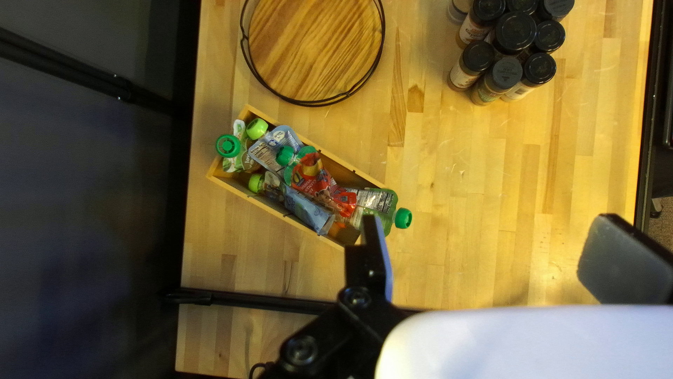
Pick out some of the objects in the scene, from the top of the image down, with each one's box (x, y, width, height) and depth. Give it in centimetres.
round wooden tray: [249, 0, 135, 106], 62.9 cm
spice jar: [485, 11, 51, 49], 50.0 cm
spice jar: [517, 20, 49, 43], 51.3 cm
spice jar: [448, 41, 47, 51], 52.1 cm
spice jar: [501, 53, 56, 49], 51.4 cm
spice jar: [470, 56, 52, 50], 51.3 cm
wooden box: [207, 105, 176, 143], 60.6 cm
food pouch: [246, 119, 58, 59], 57.1 cm
food pouch: [216, 120, 44, 53], 49.9 cm
food pouch: [283, 146, 74, 71], 55.2 cm
food pouch: [283, 185, 52, 50], 56.3 cm

